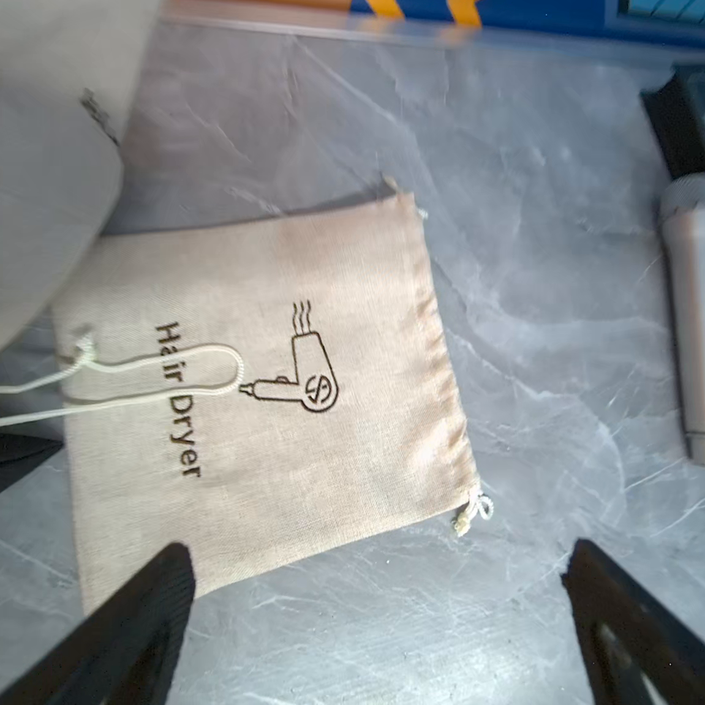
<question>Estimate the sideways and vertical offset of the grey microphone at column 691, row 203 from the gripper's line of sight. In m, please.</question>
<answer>right: 0.268 m, up: 0.019 m</answer>
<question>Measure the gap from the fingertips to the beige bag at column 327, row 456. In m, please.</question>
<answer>around 0.180 m</answer>
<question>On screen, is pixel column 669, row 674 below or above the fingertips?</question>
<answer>below</answer>
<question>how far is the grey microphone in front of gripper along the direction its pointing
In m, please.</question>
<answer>around 0.302 m</answer>
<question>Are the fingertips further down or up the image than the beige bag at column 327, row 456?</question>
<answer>down</answer>
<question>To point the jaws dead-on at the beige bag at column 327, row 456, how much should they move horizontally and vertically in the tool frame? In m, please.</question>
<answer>left: 0.036 m, down: 0.102 m</answer>
